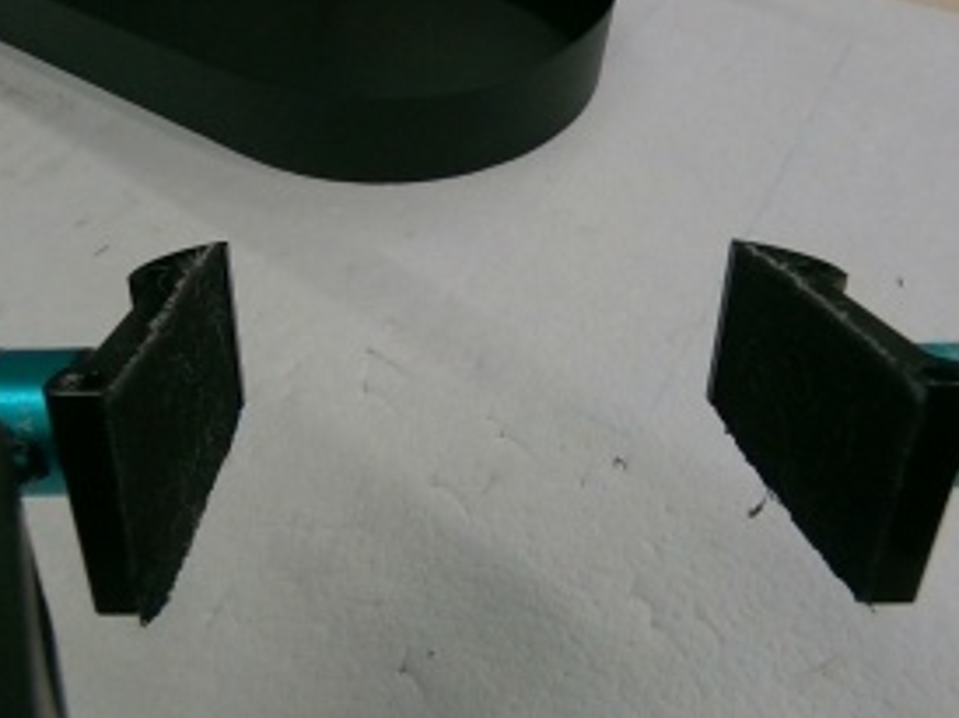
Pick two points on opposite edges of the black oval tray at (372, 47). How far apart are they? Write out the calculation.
Actual size ≈ 19.9 cm
Edges: (26, 49), (600, 49)
Size in the image = 600 - 26 = 574 px
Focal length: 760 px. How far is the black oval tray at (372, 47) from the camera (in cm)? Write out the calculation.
Depth = focal length · actual size / size in the image = 760 · 19.9 / 574 = 26.3 cm
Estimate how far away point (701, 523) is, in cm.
15.7
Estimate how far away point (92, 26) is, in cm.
23.8
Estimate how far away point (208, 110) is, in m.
0.23
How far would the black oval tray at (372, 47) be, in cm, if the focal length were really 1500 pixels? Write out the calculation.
Depth = focal length · actual size / size in the image = 1500 · 19.9 / 574 = 52.0 cm
